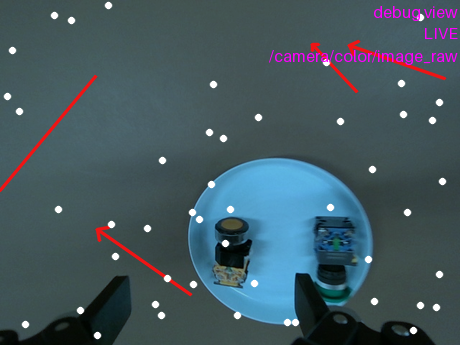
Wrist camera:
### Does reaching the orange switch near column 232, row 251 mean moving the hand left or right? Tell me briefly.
Looks like right.

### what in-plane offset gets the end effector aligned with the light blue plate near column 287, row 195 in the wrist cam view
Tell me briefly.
Approximately 6.6 cm right and 3.2 cm up.

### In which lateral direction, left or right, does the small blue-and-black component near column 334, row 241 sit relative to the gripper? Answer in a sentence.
The answer is right.

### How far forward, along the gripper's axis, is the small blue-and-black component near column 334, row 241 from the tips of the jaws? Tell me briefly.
Approximately 9.6 cm.

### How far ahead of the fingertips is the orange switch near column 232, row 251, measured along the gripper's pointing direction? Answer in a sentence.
It's 11.6 cm.

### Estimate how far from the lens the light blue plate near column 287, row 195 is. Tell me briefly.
28.4 cm.

